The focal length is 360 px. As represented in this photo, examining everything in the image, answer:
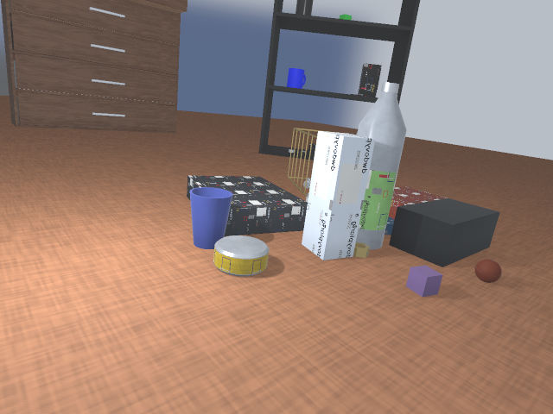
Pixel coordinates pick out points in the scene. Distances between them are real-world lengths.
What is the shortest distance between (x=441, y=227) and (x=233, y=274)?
38.7 cm

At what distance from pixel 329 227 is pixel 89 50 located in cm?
180.8

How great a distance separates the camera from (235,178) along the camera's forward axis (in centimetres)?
91.4

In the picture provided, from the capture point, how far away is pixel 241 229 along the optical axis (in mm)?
690

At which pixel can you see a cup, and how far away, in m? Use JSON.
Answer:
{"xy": [209, 215], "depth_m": 0.586}

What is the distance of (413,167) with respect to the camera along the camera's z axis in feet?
6.52

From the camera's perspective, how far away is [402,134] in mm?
646

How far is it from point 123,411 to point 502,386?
365 mm

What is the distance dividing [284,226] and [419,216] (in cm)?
26.1

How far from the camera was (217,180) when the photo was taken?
2.858 ft

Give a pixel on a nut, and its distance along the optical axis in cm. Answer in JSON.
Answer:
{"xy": [361, 250], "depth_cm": 65.0}

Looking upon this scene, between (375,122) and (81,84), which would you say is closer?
(375,122)

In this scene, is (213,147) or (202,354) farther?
(213,147)

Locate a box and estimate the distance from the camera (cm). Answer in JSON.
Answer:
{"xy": [256, 204], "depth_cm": 70.7}

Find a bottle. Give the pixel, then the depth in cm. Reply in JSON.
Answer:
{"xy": [383, 164], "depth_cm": 65.2}

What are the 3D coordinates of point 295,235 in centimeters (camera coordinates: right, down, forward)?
(3.8, 5.7, 72.9)

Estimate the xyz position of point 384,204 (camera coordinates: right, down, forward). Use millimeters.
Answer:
(206, -4, 679)

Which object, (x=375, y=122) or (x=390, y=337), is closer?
(x=390, y=337)

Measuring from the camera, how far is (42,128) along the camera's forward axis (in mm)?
1792

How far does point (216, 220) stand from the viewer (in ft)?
1.95

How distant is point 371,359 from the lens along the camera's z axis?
385 millimetres
